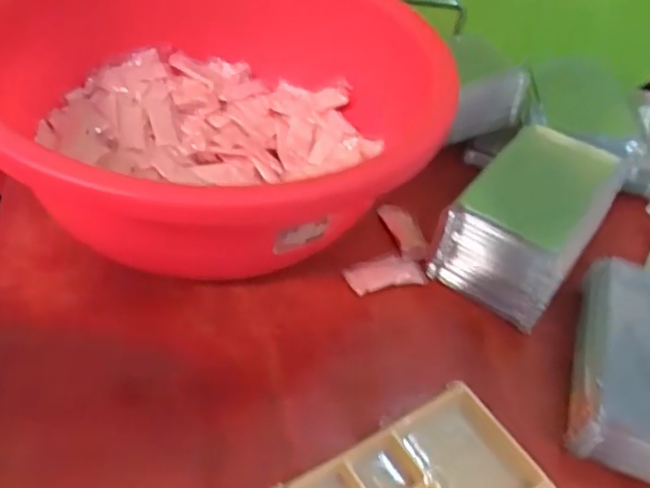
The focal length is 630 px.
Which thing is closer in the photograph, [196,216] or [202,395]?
[196,216]

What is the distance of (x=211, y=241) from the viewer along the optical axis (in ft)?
1.108

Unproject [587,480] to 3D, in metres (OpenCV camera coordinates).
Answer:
(0.148, 0.134, 0.368)

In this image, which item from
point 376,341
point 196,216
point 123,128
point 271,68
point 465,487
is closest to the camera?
point 196,216

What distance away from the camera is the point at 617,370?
367 millimetres

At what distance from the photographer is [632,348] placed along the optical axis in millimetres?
376

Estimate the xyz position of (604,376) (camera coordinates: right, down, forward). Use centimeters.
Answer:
(15.8, 7.5, 36.8)

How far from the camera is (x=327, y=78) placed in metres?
0.504

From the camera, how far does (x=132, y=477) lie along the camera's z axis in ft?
1.076

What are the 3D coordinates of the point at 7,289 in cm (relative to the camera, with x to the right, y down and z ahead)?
(-20.7, 3.0, 40.0)

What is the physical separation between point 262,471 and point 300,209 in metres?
0.143

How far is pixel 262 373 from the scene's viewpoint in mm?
382

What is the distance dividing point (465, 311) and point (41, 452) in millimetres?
274

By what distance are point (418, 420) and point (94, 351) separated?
19.9 centimetres

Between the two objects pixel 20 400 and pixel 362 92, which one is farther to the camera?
pixel 362 92

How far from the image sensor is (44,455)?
0.330 meters

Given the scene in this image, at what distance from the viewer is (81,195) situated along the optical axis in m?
0.311

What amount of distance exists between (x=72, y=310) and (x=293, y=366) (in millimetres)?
147

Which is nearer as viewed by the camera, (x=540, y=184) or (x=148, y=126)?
(x=540, y=184)

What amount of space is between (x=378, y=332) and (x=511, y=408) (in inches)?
3.59

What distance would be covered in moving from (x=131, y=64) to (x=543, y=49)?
381mm

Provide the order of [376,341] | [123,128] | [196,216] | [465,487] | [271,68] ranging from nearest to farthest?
[196,216] < [465,487] < [376,341] < [123,128] < [271,68]

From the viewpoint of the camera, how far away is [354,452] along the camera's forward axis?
0.345m
